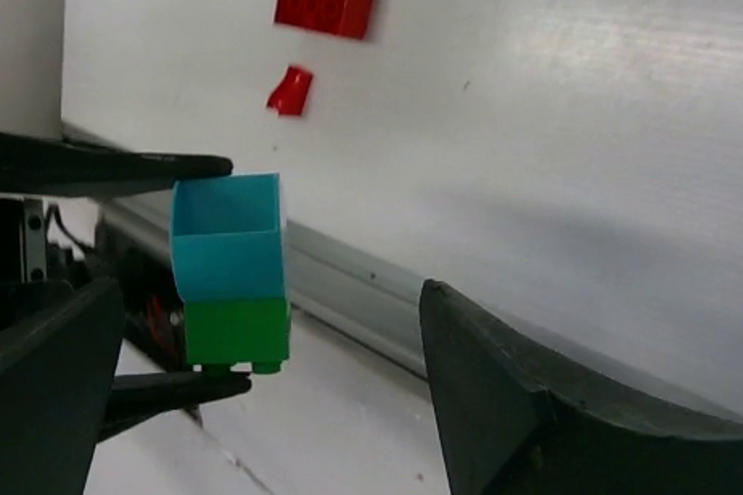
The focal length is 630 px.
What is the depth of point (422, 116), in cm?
35.0
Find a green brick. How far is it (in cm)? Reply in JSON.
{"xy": [245, 330], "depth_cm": 18.7}
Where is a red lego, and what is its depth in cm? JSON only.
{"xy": [328, 7], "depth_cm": 37.4}
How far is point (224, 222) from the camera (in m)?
0.190
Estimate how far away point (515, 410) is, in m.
0.086
